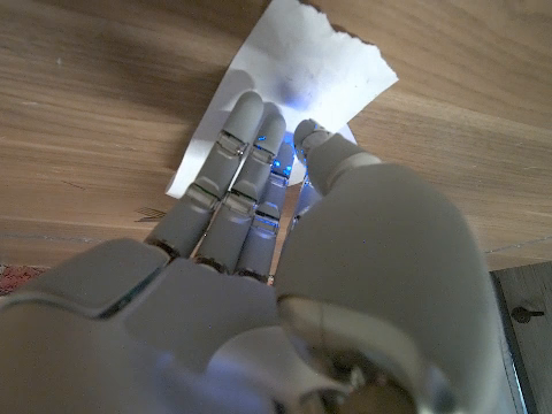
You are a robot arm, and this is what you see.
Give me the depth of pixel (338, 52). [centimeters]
13.0 centimeters.
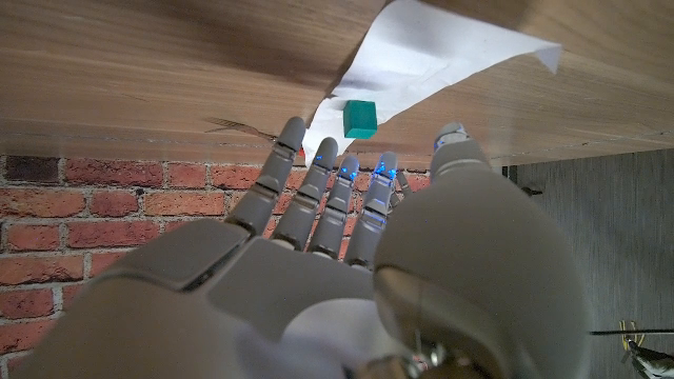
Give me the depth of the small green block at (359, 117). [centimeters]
21.6 centimeters.
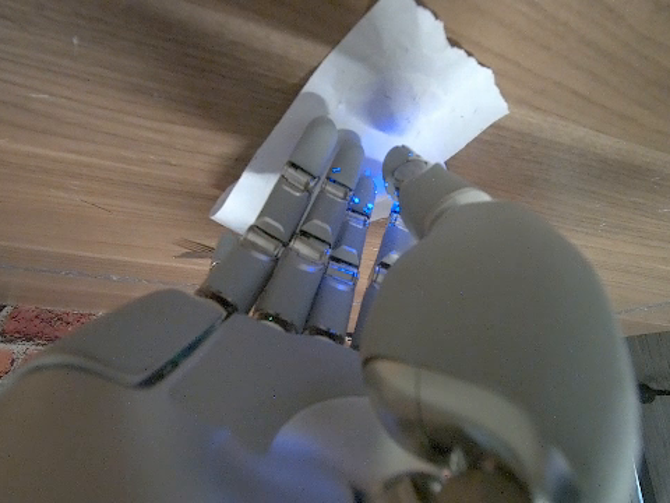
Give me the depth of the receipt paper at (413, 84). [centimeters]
13.6 centimeters.
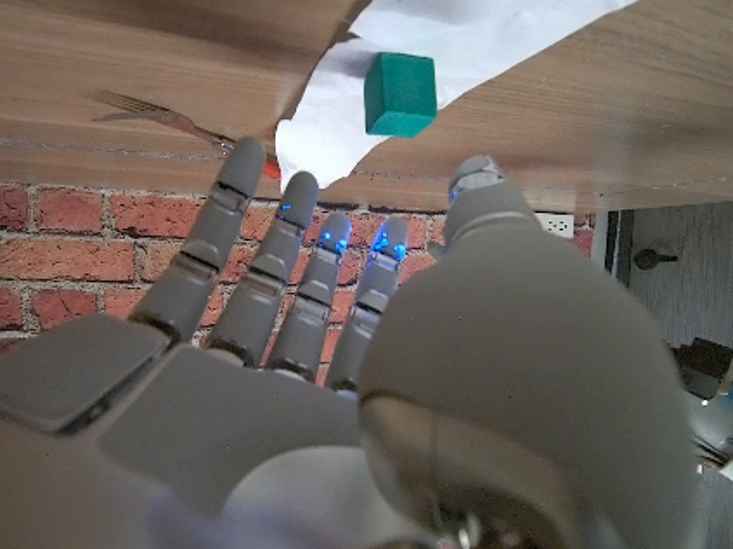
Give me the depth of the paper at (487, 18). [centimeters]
15.0 centimeters.
